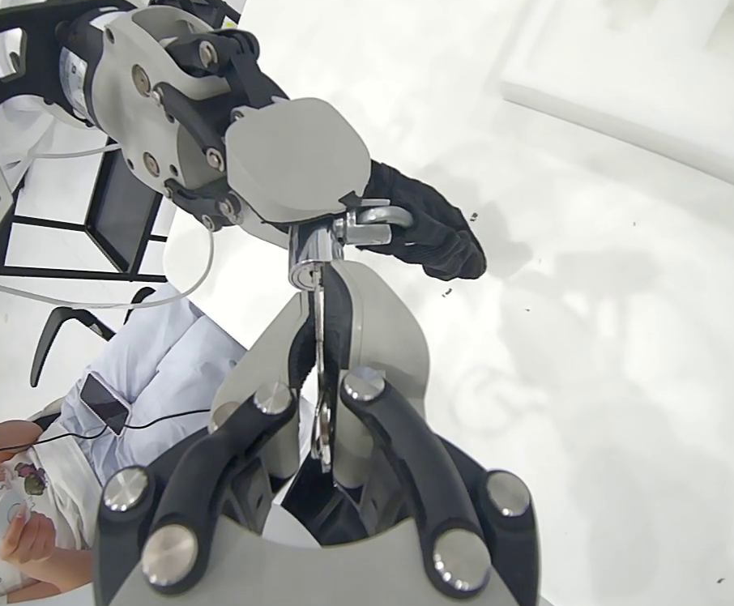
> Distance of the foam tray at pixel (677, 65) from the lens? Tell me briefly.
Somewhere near 295 mm.
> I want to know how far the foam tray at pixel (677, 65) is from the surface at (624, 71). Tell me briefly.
About 38 mm, straight-line.
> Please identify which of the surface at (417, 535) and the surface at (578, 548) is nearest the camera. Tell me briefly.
The surface at (417, 535), it seems.
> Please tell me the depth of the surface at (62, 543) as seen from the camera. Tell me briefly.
Maybe 668 mm.
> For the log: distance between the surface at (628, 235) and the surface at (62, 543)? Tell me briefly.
Just about 1019 mm.
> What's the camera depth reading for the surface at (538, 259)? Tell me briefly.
377 mm from the camera.
